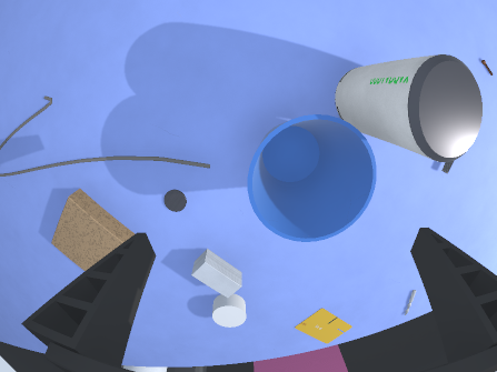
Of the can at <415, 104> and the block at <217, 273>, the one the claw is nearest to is the can.
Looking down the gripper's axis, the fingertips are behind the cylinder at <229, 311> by 8.9 centimetres.
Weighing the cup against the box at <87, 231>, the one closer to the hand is the cup.
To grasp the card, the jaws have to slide right.
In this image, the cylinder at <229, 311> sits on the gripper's left.
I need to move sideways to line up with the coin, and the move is 10.5 centimetres to the left.
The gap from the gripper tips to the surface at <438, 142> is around 10.6 centimetres.
